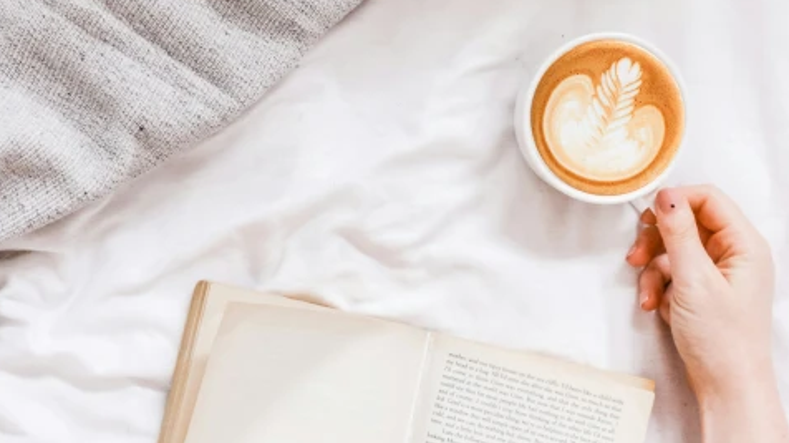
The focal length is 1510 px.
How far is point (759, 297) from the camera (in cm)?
73.7
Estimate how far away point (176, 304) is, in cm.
73.6
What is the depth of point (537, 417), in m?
0.738
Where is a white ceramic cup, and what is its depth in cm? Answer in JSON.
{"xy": [534, 150], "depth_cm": 72.8}
